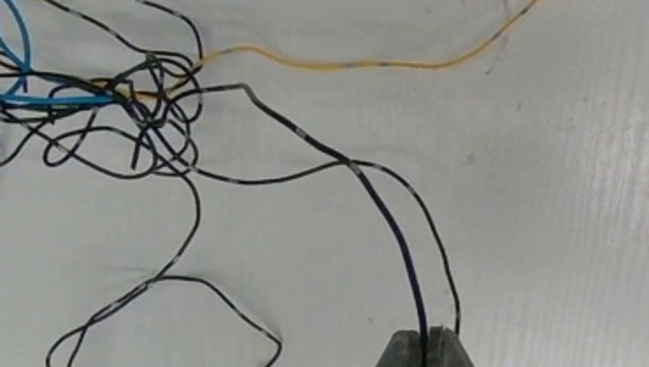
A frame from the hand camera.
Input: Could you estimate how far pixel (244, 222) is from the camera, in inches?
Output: Approximately 12.3 inches.
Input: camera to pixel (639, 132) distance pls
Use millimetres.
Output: Approximately 272 millimetres.
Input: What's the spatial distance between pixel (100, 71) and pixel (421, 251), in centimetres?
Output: Approximately 14.7 centimetres.
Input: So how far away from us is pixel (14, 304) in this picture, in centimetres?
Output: Approximately 34.0 centimetres.
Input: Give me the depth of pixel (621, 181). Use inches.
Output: Approximately 10.8 inches.
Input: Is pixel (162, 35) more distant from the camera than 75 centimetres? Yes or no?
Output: No.
